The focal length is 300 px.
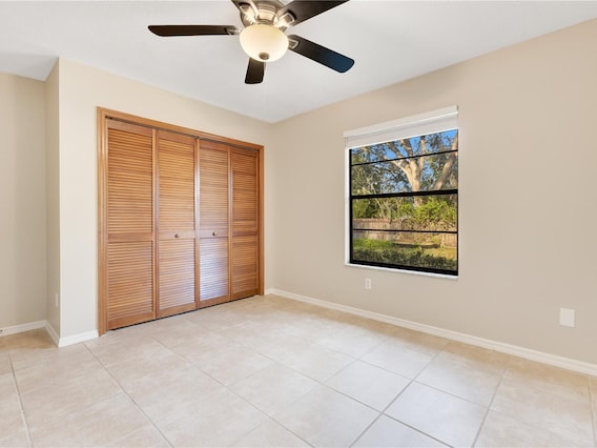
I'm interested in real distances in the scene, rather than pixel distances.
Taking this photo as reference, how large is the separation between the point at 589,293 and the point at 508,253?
54cm

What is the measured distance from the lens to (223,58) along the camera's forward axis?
2618mm

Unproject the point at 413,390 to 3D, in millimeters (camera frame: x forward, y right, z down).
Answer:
(1867, 743, 1071)

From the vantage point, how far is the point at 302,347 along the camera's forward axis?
99.8 inches

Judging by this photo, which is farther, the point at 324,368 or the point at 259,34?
the point at 324,368

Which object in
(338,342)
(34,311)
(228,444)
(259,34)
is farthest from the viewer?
(34,311)

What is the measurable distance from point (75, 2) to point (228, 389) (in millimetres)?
2704

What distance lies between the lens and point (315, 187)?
380 centimetres

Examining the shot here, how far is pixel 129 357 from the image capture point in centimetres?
241

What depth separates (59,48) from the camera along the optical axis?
2526 millimetres

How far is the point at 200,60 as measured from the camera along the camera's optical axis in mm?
2665

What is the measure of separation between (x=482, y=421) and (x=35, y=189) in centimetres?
418

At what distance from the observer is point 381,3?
190 cm

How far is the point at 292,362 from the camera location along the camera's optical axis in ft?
7.46

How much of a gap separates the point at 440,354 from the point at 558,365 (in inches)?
31.9

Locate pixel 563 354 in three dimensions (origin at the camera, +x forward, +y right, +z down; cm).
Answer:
(210, 197, 97)

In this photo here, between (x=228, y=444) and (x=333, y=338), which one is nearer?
(x=228, y=444)

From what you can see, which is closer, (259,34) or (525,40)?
(259,34)

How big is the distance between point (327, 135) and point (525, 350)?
290cm

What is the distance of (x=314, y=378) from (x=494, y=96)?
265cm

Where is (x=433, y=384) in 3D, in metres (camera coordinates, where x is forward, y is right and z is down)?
(1.93, 0.90, 1.07)

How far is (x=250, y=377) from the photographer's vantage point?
2073 mm

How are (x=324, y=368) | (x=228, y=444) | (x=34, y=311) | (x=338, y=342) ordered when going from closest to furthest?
(x=228, y=444)
(x=324, y=368)
(x=338, y=342)
(x=34, y=311)
